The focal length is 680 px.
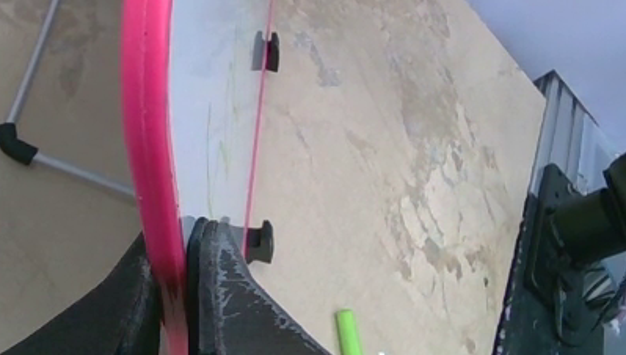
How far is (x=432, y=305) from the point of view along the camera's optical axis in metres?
0.543

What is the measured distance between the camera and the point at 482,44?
2.744ft

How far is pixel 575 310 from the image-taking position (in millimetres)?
667

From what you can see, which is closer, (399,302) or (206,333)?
(206,333)

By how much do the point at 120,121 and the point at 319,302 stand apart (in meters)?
0.176

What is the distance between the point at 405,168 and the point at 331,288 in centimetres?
16.8

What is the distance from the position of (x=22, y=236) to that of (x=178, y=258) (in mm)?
241

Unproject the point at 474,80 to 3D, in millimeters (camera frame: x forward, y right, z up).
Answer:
(772, 176, 109)

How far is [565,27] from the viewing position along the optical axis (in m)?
0.897

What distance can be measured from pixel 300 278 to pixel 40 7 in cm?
23.8

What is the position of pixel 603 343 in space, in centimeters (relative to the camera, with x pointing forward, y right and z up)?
(68.4, 26.9, -15.4)

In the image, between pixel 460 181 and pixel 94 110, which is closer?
pixel 94 110

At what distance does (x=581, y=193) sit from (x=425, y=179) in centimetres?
29.7

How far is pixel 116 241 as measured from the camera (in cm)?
36.0

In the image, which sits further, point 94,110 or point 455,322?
point 455,322

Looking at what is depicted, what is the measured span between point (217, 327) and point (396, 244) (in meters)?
0.459

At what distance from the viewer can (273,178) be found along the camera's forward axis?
1.550ft

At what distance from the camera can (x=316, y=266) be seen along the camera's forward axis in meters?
0.467

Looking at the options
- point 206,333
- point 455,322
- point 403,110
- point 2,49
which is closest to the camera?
point 206,333

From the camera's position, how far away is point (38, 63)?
0.368m

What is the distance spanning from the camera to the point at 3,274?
308 millimetres

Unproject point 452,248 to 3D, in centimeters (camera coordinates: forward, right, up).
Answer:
(59.6, 11.5, -5.9)

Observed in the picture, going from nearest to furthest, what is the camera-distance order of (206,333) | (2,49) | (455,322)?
(206,333), (2,49), (455,322)
